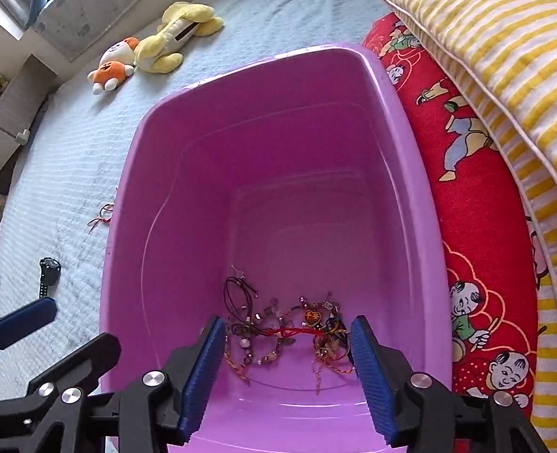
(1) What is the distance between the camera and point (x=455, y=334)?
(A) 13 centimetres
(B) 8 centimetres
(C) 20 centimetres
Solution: A
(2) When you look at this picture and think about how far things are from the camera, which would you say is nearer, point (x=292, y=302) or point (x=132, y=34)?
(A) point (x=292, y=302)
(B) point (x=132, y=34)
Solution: A
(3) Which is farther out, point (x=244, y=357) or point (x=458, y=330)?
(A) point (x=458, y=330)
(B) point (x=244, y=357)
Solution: B
